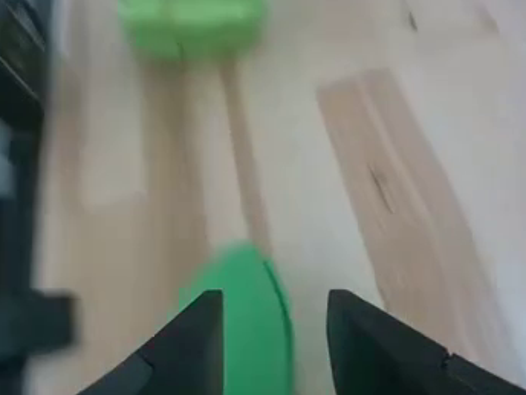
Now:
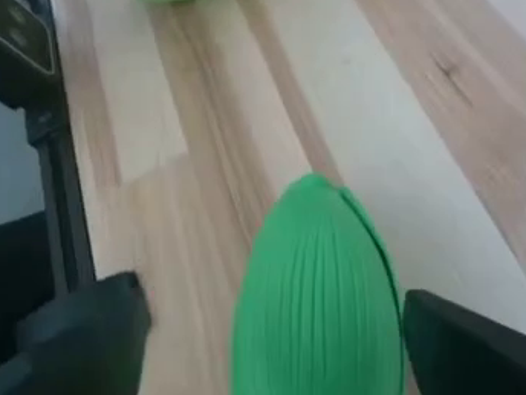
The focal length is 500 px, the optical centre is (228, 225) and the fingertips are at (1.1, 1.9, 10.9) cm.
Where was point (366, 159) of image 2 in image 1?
[294, 238]
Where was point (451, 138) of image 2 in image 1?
[369, 236]
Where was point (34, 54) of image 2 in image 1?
[27, 77]
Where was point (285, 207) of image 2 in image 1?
[217, 264]
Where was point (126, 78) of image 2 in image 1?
[103, 118]
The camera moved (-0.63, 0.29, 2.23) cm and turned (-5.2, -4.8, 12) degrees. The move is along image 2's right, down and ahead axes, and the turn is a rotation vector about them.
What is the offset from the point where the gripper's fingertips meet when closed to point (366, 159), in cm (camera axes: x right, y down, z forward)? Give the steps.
In image 1: (294, 238)
Lens distortion: small
Without the rotation = (294, 238) rotated by (5.2, 4.8, -12) degrees = (334, 174)
Shift in x = 334 - 366 = -32 px
Pixels from centre = 334 - 228 = 106 px
Depth = (focal length * move right - pixels from centre * move ahead) / shift = (500 * (-0.63) - 106 * 2.23) / (-32) = (-315 - 236.38) / (-32) = -551.38 / (-32) = 17.2 cm
Right of the camera = (x - centre x) * depth / focal length = (366 - 228) * 17.2 / 500 = 4.7 cm
Down from the camera = (y - centre y) * depth / focal length = (159 - 225) * 17.2 / 500 = -2.3 cm
Offset = (right, down, depth) - fingertips = (4.7, -2.3, 17.2) - (1.1, 1.9, 10.9) = (3.6, -4.2, 6.3) cm
Between the fingers? no
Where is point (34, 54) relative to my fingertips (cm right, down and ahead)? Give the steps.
In image 1: (27, 77)
Lens distortion: small, but there's too little parallax to triangulate reliably
Depth ~ 23.4 cm
Right of the camera ~ -9.2 cm
Down from the camera ~ -8.1 cm
Offset = (right, down, depth) - fingertips = (-9.2, -8.1, 23.4) - (1.1, 1.9, 10.9) = (-10.3, -10.0, 12.5) cm
Between the fingers? no
